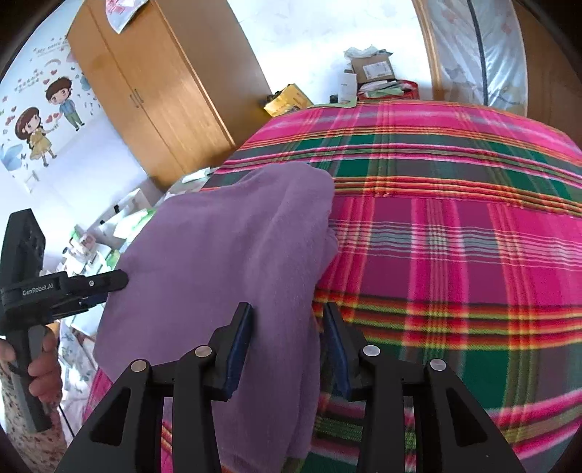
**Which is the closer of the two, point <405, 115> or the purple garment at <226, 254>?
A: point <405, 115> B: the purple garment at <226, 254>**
B

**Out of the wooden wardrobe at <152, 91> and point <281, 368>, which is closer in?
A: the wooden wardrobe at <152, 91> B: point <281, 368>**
B

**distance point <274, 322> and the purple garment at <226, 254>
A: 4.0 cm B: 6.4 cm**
B

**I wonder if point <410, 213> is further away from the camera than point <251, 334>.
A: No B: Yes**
B

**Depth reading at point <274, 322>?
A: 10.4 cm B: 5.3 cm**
A

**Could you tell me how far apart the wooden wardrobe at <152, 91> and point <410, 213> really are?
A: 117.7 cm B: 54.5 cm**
A

